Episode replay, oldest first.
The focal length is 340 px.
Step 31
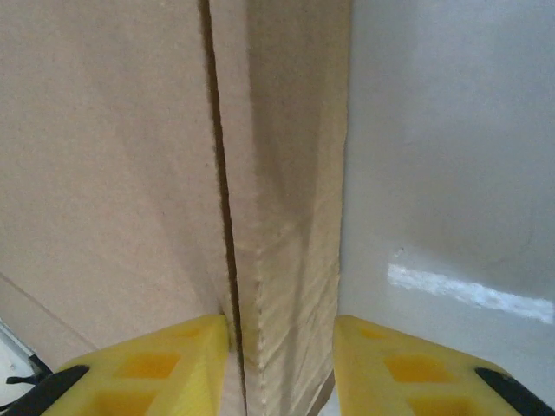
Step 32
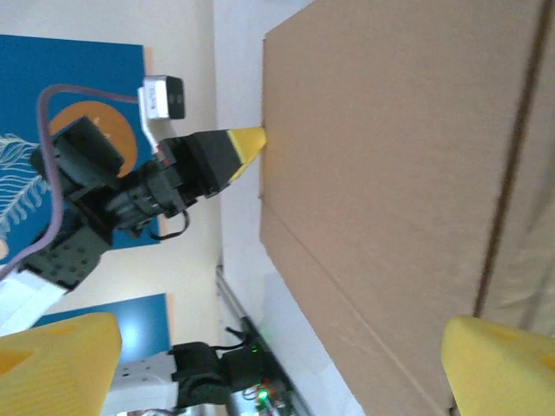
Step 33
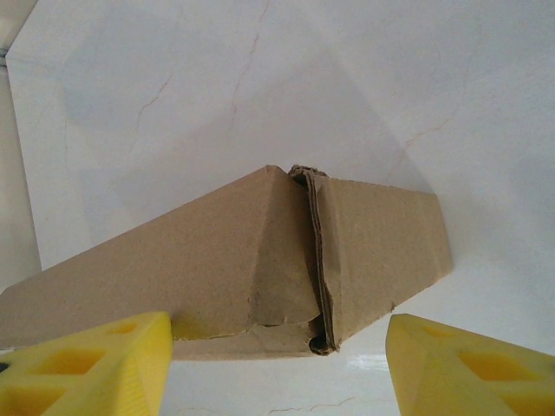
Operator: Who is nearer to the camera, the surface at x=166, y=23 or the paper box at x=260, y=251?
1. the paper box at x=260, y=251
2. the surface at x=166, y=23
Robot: 1
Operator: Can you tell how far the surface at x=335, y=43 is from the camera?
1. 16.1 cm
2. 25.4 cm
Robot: 2
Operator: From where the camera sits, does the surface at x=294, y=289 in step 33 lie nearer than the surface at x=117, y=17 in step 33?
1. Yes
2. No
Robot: 1
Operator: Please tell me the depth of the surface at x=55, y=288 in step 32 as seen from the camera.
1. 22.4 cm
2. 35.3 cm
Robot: 2
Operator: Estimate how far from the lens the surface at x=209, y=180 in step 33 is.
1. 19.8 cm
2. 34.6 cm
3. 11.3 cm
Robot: 2
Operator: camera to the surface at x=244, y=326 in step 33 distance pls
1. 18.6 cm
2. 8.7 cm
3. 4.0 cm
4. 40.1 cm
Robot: 2
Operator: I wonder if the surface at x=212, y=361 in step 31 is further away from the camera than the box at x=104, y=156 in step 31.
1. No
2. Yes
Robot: 1
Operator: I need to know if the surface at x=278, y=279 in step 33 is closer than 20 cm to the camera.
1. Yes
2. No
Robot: 1
